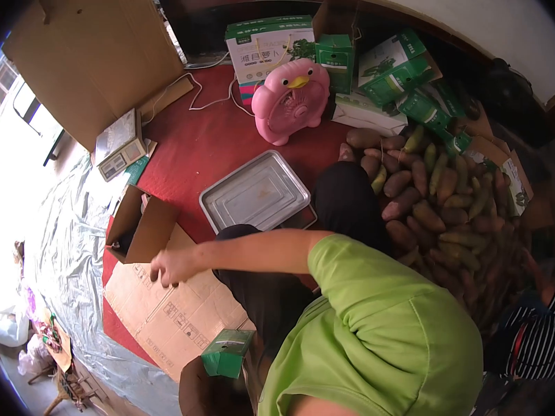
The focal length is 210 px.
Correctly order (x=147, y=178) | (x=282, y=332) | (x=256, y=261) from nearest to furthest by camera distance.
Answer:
(x=256, y=261) < (x=282, y=332) < (x=147, y=178)

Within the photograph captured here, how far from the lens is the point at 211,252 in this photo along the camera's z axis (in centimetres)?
30.5

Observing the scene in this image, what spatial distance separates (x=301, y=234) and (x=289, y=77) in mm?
533

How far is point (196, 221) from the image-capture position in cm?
84.0

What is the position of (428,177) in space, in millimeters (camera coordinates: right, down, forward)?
(645, -130, 736)

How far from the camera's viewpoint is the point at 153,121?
3.212 feet

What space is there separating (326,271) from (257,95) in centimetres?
60.9

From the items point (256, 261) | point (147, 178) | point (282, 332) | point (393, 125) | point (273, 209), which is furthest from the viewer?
point (147, 178)

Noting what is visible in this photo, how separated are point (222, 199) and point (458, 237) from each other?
91.6 cm

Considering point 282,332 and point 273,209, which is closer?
point 282,332

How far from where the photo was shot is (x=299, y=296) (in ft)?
1.190

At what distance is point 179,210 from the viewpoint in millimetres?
845

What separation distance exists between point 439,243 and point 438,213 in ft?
0.547

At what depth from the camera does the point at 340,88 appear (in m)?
0.765

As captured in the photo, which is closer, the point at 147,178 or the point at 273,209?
the point at 273,209

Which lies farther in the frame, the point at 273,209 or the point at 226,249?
the point at 273,209

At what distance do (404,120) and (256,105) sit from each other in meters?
0.647

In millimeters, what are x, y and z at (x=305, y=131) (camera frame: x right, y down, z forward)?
(126, -354, 932)

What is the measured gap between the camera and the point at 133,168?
914mm

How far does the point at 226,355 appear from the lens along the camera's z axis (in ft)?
1.555

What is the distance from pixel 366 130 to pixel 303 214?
1.554 ft

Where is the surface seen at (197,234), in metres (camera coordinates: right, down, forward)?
(-0.331, 0.111, 0.834)

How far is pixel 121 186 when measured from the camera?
900 millimetres
